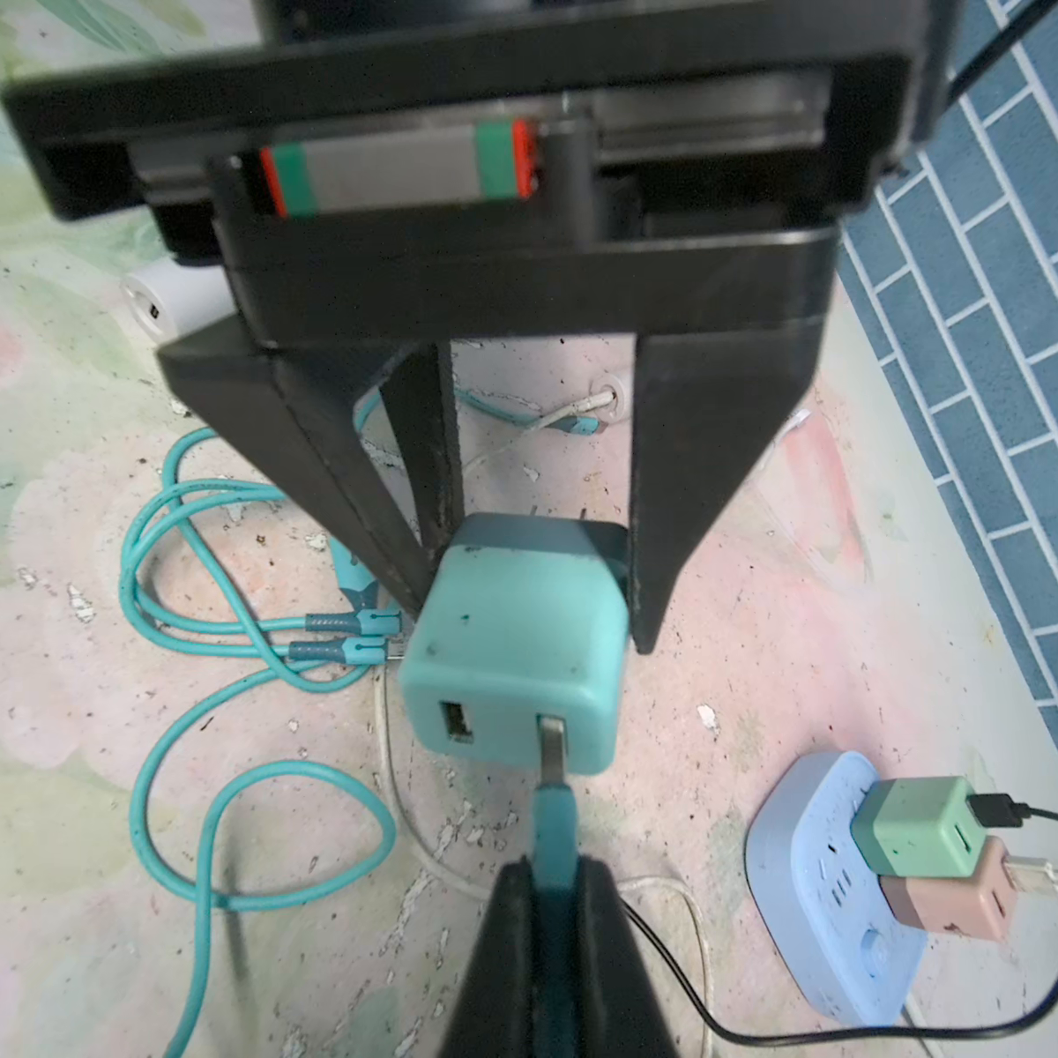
1. Using only one horizontal arrow key, which one, right or left, walks a crosshair from the teal charger cube at (x=517, y=644) onto the teal cube-shaped USB charger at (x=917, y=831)?
A) right B) left
A)
2. After a horizontal flip of the picture, would the teal cube-shaped USB charger sit further to the left or right than the teal charger cube at (x=517, y=644)?
A) right B) left
B)
3. Suppose a haze effect is added that grows stronger toward the top of the picture; which of the teal charger cube at (x=517, y=644) or the teal cube-shaped USB charger looks hazier?
A) the teal charger cube B) the teal cube-shaped USB charger
A)
